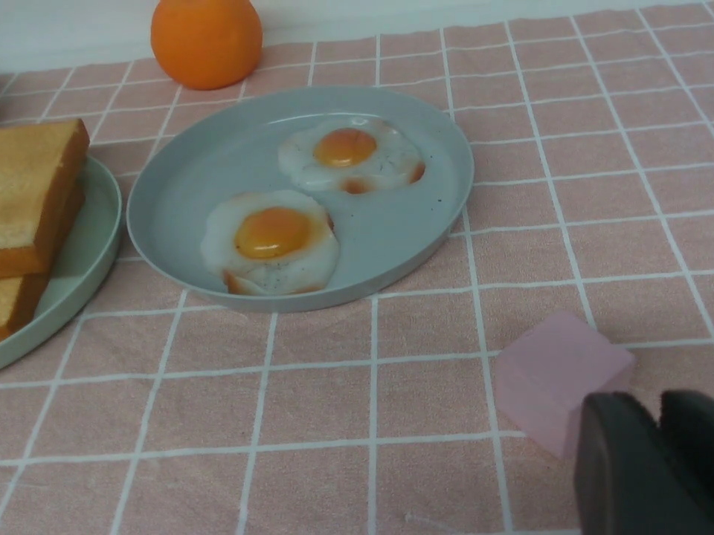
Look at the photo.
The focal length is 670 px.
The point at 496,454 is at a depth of 252 mm.
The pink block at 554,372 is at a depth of 235 mm.
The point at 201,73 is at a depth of 471 mm.
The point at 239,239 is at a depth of 350 mm.
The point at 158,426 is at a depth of 283 mm.
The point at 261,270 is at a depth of 332 mm.
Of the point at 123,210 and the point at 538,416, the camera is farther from the point at 123,210.
